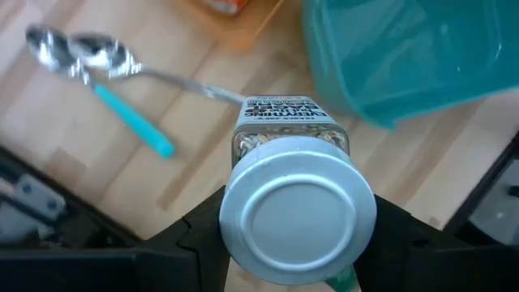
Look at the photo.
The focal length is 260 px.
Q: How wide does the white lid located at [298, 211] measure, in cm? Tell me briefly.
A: Close to 4.5 centimetres.
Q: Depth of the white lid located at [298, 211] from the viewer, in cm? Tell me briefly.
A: Looks like 7.7 centimetres.
